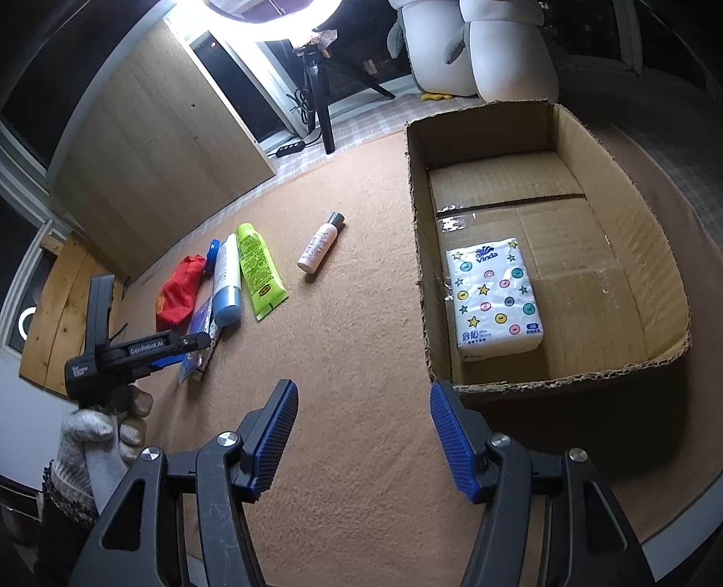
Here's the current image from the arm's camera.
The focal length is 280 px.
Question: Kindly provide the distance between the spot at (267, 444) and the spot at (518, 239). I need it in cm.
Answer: Looks like 22.6 cm.

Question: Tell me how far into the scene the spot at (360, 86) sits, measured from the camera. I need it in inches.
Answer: Estimated at 16.9 in.

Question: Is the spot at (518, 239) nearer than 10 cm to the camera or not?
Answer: no

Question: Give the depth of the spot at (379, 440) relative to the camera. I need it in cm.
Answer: Roughly 18.7 cm from the viewpoint.

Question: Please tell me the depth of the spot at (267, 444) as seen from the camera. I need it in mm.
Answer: About 76 mm from the camera.

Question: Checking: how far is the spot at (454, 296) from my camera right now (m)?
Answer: Looks like 0.172 m.

